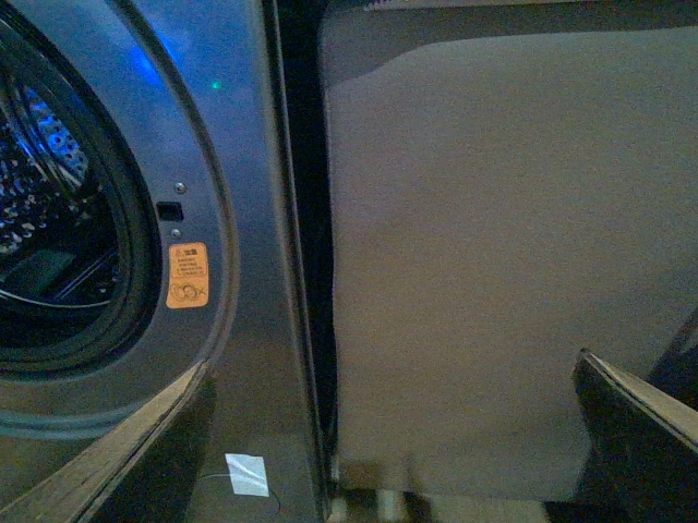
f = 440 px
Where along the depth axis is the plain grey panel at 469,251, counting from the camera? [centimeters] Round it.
It's roughly 33 centimetres from the lens.
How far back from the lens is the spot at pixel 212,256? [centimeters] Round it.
Roughly 34 centimetres.
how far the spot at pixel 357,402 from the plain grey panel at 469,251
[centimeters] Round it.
Best guess: 21 centimetres.
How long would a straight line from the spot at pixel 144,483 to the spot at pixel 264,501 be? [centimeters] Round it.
That's roughly 50 centimetres.
